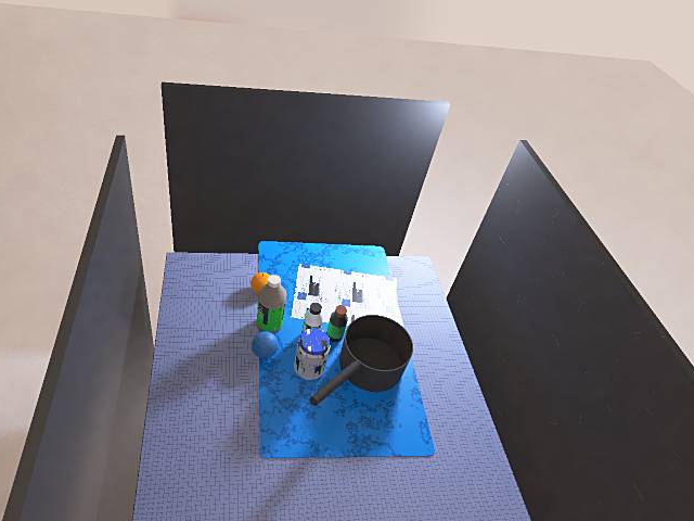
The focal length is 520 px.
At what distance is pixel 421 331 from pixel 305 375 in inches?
14.72

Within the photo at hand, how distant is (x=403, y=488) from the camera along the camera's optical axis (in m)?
1.122

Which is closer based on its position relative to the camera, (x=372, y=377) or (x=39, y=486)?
(x=39, y=486)

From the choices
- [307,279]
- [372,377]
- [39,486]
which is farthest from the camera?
[307,279]

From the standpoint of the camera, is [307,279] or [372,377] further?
[307,279]

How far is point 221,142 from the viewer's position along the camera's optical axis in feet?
5.040

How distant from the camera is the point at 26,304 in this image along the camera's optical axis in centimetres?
232.2

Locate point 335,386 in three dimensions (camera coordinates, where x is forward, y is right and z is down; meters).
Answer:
(1.142, -0.026, 0.278)

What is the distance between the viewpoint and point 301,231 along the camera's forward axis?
1840 mm

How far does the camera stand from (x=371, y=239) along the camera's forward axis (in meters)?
1.921

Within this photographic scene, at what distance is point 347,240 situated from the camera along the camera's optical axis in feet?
6.252

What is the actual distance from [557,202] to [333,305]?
62.7 cm

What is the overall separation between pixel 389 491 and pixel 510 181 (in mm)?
870

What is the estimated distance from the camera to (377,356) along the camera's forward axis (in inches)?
53.25

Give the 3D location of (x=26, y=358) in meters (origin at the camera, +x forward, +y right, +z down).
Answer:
(2.129, -1.375, 0.422)

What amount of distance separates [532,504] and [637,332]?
1.890 feet

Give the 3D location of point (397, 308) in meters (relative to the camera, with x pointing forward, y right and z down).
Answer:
(1.491, 0.142, 0.138)

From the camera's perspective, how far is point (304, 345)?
1195 millimetres

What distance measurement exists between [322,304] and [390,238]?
572 millimetres

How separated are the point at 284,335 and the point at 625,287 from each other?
0.779m

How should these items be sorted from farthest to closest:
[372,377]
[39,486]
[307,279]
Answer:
[307,279], [372,377], [39,486]

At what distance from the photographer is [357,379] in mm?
1260
